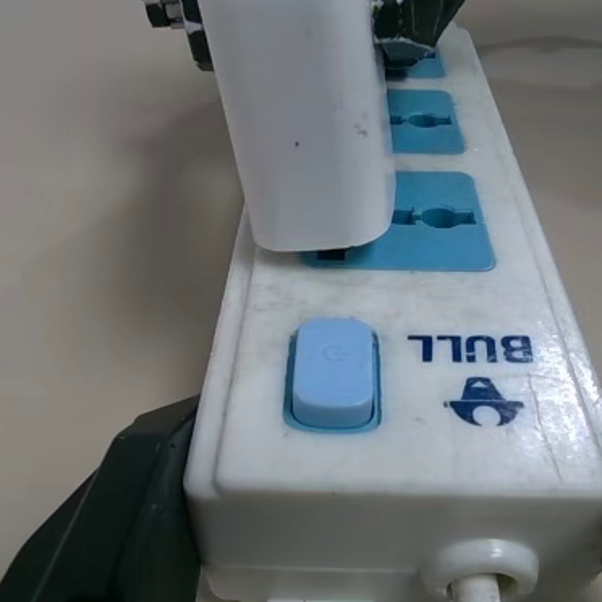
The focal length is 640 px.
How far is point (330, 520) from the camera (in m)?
0.08
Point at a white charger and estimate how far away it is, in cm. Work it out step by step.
Pixel: (300, 117)
Endpoints: (225, 115), (386, 96)
Span in the image = sqrt((386 - 225)^2 + (115 - 96)^2) = 162 px
Actual span: about 2.3 cm
Distance = focal length * actual span / span in the image = 640 * 2.3 / 162 = 9.1 cm
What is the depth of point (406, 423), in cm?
8.2
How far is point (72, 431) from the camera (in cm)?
12.3
